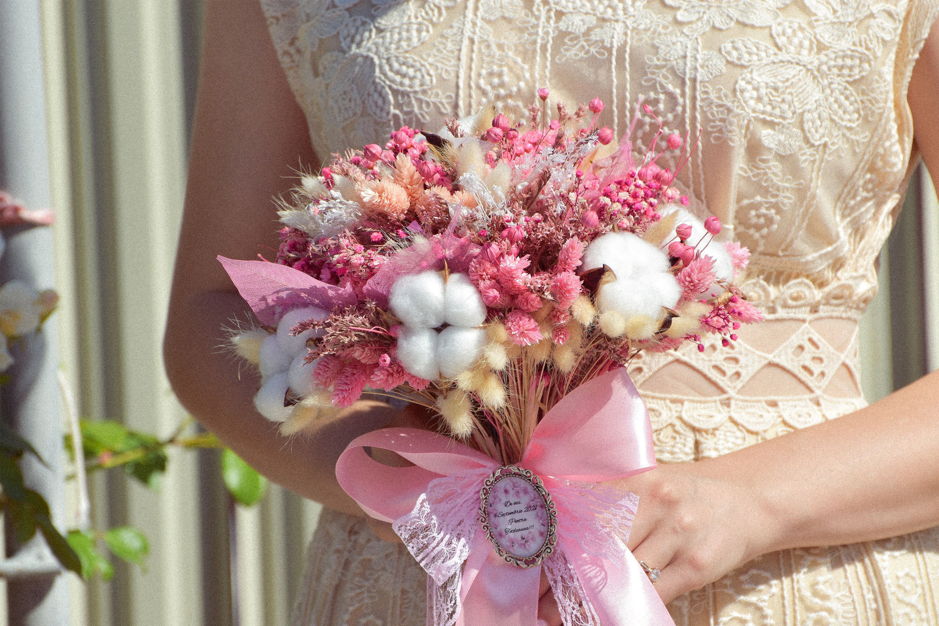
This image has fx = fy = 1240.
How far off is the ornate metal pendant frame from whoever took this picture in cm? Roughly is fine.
54 cm

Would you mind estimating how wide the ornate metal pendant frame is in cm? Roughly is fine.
3 cm

